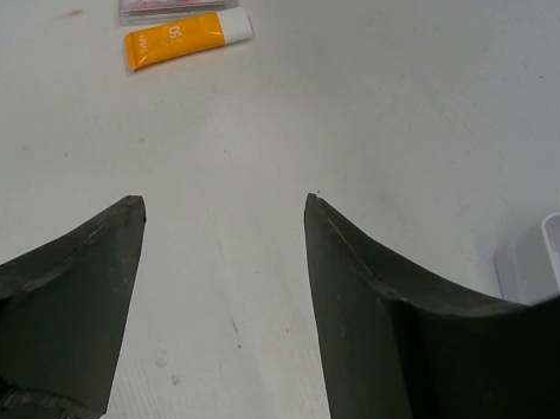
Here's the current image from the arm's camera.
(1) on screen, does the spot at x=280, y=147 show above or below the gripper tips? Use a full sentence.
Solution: In the image, the spot at x=280, y=147 is above the gripper tips.
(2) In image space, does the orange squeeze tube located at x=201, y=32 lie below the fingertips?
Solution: No.
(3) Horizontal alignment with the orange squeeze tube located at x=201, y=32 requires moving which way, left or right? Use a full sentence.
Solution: Horizontally, the orange squeeze tube located at x=201, y=32 is offset from the gripper to the left.
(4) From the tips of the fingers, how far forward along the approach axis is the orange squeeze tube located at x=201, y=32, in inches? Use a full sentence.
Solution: Along where the gripper points, the separation between its tips and the orange squeeze tube located at x=201, y=32 is 10.9 inches.
